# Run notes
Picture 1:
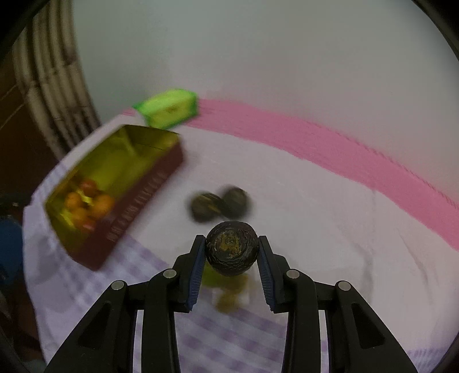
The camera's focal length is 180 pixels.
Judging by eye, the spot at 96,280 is 15.7 cm from the camera.
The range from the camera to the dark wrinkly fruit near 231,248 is 10.6 cm.
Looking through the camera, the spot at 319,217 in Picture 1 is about 21.0 cm away.
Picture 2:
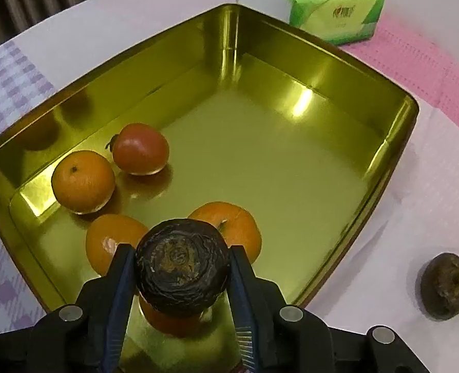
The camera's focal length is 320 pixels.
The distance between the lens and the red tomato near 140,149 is 17.8 cm.
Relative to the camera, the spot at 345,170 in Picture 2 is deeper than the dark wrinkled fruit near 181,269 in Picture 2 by 10.3 cm.
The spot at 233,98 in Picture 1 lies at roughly 42.2 cm from the camera.
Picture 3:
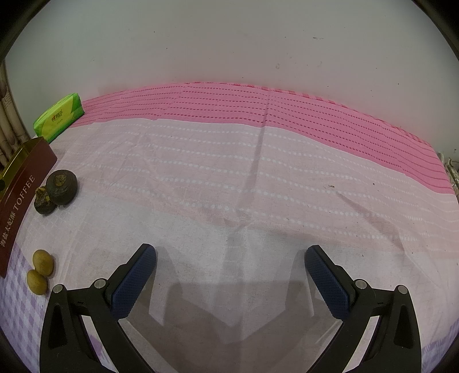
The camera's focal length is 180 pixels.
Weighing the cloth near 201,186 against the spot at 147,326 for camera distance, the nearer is the spot at 147,326.
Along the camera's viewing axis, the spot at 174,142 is 18.3 cm out.
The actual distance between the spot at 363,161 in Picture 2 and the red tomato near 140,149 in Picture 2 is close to 15.2 cm.
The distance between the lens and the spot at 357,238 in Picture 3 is 11.5 cm.
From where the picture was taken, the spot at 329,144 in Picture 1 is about 31.2 cm away.
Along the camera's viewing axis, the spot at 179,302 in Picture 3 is 9.1 cm out.
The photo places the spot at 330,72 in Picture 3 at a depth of 22.4 cm.
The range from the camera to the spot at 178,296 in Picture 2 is 10.2 cm.
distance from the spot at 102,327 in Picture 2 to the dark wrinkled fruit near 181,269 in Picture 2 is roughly 4.0 cm
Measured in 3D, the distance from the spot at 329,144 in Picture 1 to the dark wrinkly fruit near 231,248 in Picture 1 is 31.9 cm.
